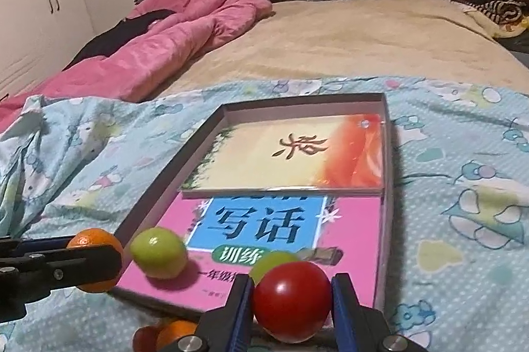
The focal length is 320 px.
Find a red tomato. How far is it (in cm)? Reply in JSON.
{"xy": [293, 297], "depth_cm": 10.5}
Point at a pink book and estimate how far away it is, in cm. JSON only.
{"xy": [226, 232], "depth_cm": 27.0}
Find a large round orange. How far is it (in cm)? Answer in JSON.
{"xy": [91, 236], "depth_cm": 14.8}
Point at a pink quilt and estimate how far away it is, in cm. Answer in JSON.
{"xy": [215, 0], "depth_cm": 128.6}
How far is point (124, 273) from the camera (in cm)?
24.9
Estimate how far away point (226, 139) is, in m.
0.381
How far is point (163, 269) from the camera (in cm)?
22.2
